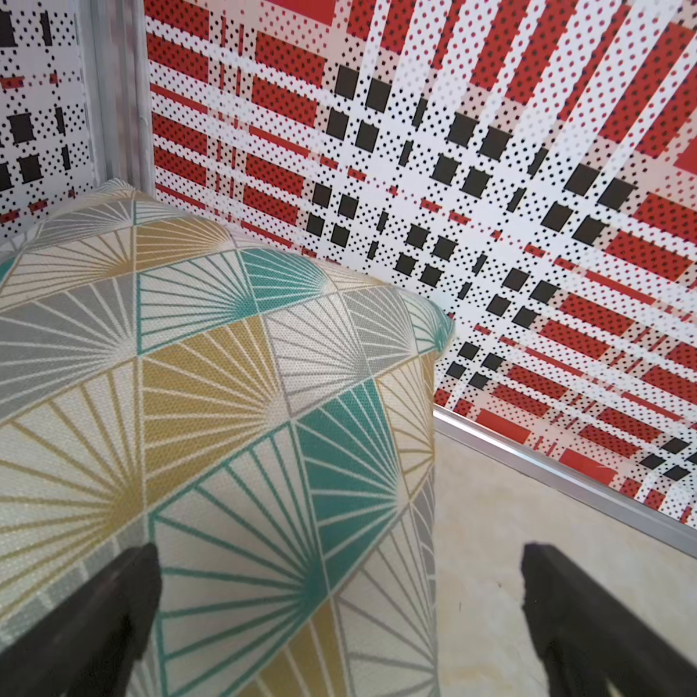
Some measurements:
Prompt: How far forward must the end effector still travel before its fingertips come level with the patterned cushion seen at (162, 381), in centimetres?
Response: About 10.2 cm along the axis.

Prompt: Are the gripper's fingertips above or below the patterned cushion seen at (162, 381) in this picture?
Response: The gripper's fingertips appear below the patterned cushion seen at (162, 381) in the picture.

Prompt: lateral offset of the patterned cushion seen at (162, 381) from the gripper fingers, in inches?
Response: Around 3.4 in to the left.

